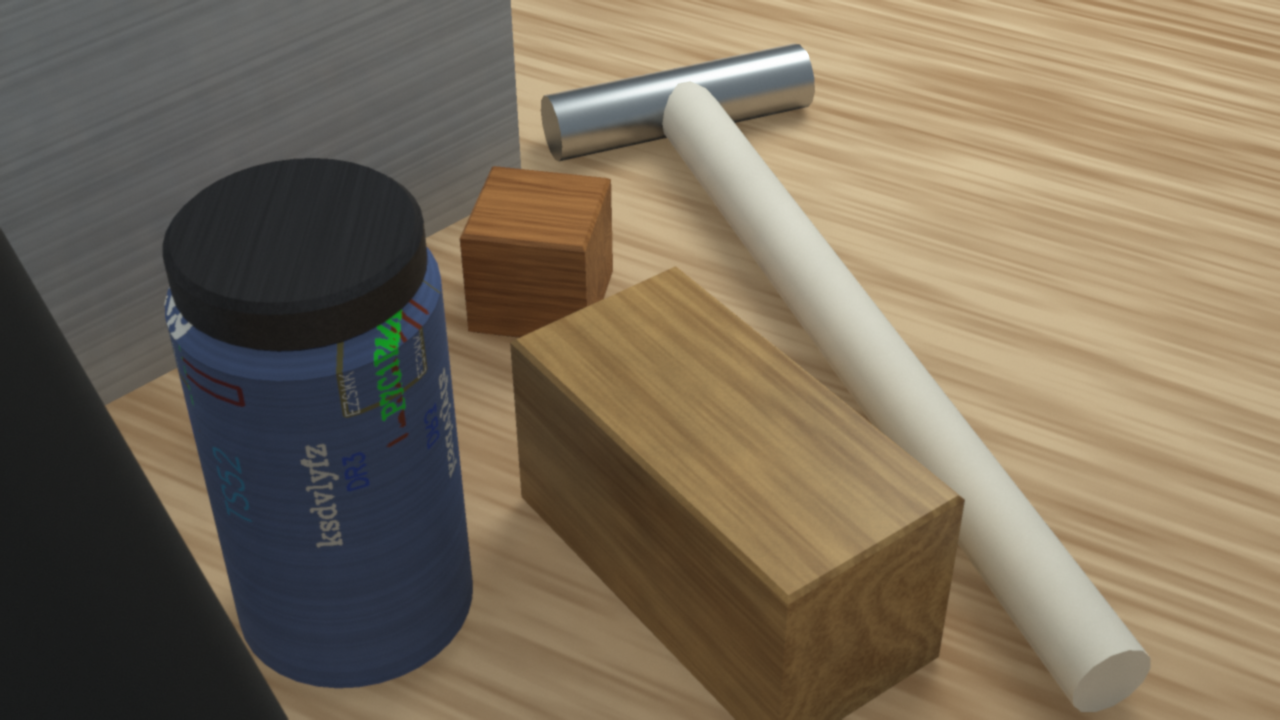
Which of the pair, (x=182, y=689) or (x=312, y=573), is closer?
(x=182, y=689)

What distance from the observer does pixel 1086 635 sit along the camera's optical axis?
470mm

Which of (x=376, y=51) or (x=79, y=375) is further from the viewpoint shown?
(x=376, y=51)

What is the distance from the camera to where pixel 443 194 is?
647mm

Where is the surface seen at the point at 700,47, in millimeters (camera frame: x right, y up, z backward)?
(27, 138, -758)

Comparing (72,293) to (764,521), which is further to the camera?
(72,293)

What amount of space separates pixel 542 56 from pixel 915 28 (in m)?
0.168

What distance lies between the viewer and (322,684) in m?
0.481

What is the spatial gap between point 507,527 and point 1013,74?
0.336m

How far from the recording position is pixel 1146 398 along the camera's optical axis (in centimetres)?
58.0

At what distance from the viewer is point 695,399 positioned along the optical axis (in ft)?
1.578

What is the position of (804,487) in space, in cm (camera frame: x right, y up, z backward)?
(4.4, -3.4, -45.4)

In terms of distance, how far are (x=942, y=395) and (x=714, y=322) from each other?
8.8 cm

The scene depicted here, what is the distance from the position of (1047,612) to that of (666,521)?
112 millimetres

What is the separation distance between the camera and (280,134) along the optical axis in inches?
22.75

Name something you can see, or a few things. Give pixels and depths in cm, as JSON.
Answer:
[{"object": "cube", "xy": [535, 249], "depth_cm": 57.8}, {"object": "hammer", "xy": [860, 343], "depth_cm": 56.6}]

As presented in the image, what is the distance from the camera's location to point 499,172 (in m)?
0.608

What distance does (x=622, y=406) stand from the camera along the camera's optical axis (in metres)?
0.479
